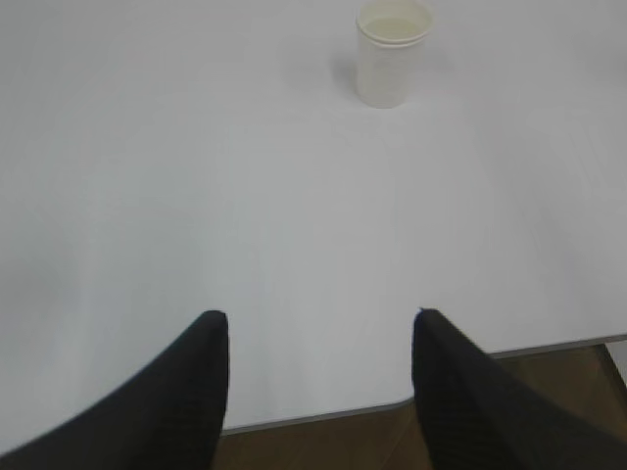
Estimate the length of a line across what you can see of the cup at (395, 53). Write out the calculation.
Actual size ≈ 5.7 cm
Edge pixels: (357, 53), (419, 54)
Apparent size = √((419 - 357)² + (54 - 53)²) = 62 px
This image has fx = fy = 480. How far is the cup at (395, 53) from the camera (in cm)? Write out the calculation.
Depth = focal length × actual size / apparent size = 480 × 5.7 / 62 = 44.1 cm
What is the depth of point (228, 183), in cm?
44.3
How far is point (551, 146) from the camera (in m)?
0.482
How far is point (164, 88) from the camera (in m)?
0.512
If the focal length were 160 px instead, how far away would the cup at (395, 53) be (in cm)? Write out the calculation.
Depth = focal length × actual size / apparent size = 160 × 5.7 / 62 = 14.7 cm
